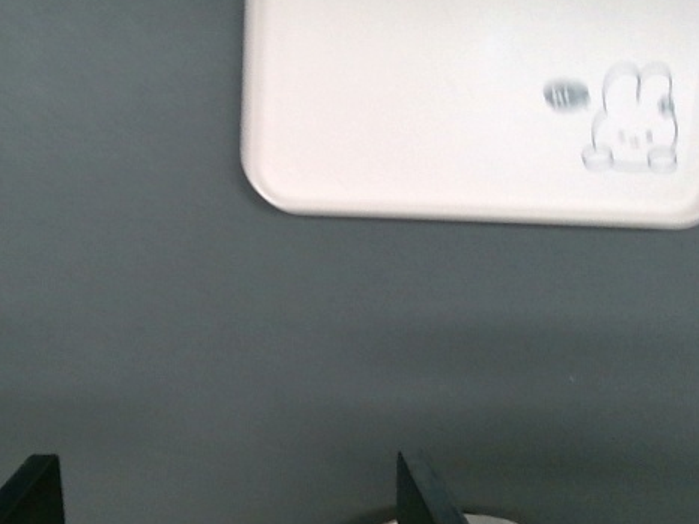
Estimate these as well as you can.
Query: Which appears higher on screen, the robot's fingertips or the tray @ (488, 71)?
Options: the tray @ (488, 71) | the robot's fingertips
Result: the tray @ (488, 71)
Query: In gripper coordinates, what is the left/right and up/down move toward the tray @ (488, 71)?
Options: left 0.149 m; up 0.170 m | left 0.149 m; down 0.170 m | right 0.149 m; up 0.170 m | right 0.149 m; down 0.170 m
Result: right 0.149 m; up 0.170 m
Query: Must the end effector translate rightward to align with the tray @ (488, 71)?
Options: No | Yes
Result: Yes
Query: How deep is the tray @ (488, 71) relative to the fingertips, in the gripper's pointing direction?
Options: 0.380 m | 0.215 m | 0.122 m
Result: 0.215 m
